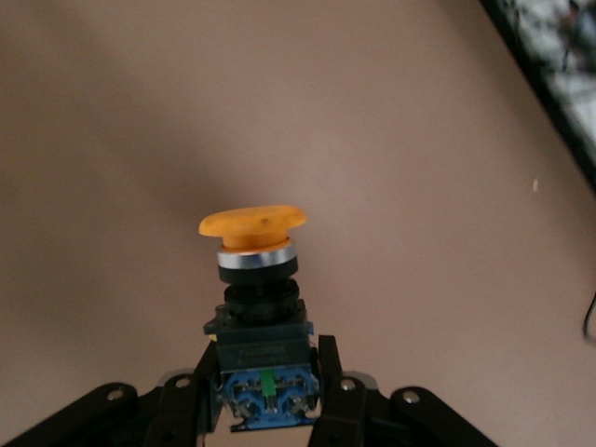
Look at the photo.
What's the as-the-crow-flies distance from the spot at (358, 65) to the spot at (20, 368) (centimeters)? 55.3 centimeters
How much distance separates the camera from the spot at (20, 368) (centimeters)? 44.5 centimeters
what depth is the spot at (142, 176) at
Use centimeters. 41.9 centimeters
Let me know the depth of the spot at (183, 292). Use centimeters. 44.4 centimeters
